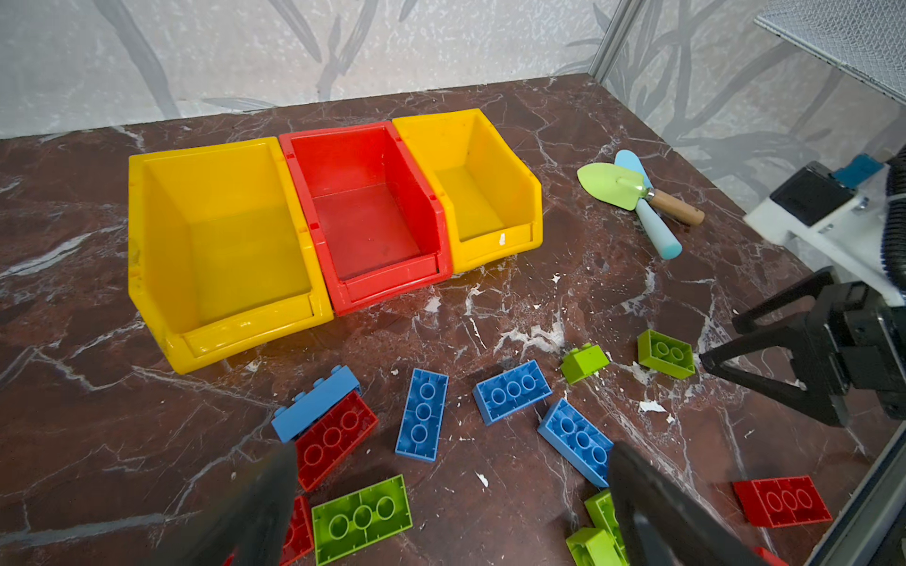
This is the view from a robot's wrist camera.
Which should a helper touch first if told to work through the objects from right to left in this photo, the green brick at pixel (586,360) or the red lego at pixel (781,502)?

The red lego

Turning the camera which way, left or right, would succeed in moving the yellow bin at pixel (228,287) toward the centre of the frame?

Left

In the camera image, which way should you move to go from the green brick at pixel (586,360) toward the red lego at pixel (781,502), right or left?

Right

